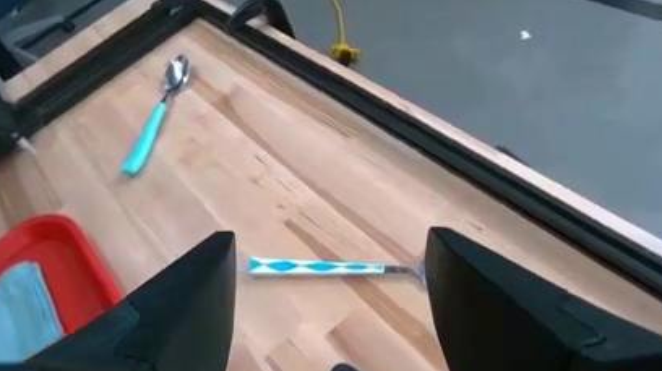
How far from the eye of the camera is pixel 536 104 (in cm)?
163.2

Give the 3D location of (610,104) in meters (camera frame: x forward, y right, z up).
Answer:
(1.566, 0.788, 0.233)

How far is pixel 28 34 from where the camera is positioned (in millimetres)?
2600

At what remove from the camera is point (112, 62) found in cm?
73.5

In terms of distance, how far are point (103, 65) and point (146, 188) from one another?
273 millimetres

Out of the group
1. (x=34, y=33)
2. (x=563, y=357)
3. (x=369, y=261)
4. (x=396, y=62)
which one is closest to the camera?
(x=563, y=357)

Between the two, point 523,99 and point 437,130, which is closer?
point 437,130

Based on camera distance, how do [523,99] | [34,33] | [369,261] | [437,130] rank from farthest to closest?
1. [34,33]
2. [523,99]
3. [437,130]
4. [369,261]

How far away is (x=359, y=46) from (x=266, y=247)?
5.388 ft

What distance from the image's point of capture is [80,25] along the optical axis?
2.637 m

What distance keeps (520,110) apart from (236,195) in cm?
129.5

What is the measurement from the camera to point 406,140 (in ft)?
1.723

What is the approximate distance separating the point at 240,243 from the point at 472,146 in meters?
0.233

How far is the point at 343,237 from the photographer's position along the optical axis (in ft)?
1.571

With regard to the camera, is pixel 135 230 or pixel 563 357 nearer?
pixel 563 357

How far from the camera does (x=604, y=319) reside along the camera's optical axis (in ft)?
0.232

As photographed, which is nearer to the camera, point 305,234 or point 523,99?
point 305,234

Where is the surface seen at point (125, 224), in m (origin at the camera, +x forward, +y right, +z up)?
(0.552, -0.221, -0.042)

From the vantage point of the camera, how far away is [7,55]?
101.8cm

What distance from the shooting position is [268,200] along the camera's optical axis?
1.724 ft

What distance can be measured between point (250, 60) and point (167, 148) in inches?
6.35

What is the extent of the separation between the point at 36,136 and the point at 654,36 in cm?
175.6

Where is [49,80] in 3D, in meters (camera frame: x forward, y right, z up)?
(0.749, -0.425, 0.159)
